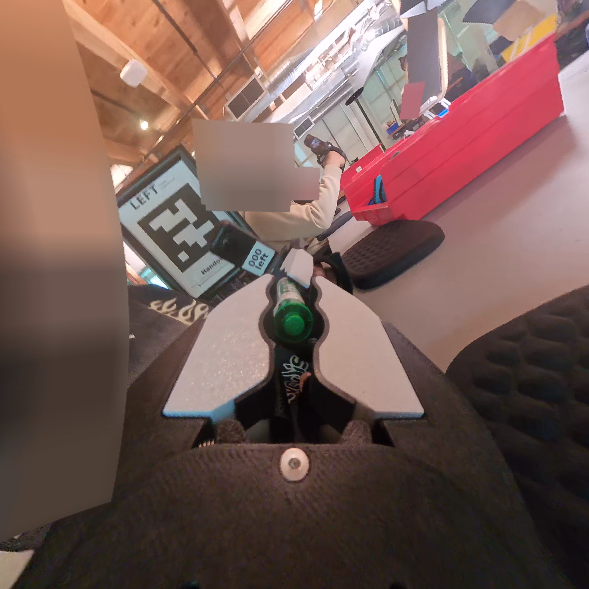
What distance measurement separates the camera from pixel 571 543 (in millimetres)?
66

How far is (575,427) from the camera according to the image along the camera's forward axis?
3.29 inches

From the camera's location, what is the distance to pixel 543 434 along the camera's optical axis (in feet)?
0.287

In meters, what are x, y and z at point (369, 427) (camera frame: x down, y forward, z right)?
(0.034, 0.063, 0.019)

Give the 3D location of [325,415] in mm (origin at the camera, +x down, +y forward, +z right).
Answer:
(37, 76, 10)

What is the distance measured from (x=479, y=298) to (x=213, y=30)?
4831 mm

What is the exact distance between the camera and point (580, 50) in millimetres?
1652

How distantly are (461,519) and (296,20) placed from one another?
593.6 cm

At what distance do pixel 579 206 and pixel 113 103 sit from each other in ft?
15.358

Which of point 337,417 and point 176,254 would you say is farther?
point 176,254

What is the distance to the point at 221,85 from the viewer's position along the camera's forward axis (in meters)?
4.118

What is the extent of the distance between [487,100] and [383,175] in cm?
16.5

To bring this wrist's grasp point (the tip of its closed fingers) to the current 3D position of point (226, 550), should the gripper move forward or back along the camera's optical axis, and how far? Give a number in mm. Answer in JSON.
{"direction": "back", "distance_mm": 105}

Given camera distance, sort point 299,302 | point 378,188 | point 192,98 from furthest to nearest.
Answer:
point 192,98, point 378,188, point 299,302

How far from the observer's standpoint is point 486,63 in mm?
4065

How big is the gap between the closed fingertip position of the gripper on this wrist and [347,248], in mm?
428

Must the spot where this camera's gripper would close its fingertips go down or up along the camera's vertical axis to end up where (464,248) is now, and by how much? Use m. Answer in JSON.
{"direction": "up", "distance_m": 0.039}

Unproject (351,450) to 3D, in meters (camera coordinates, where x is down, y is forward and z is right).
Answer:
(0.033, 0.052, 0.012)

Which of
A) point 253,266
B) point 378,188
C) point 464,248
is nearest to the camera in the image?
point 464,248

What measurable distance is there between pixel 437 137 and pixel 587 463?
400 millimetres

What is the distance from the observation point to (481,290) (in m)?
0.188

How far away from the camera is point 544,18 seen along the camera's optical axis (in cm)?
180.6

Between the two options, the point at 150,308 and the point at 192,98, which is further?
the point at 192,98

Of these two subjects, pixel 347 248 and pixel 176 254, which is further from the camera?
pixel 176 254

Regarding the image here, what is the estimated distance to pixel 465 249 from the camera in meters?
0.246

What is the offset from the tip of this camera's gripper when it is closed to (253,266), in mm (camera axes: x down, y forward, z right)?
(-27, 172, -52)

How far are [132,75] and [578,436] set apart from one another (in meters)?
3.854
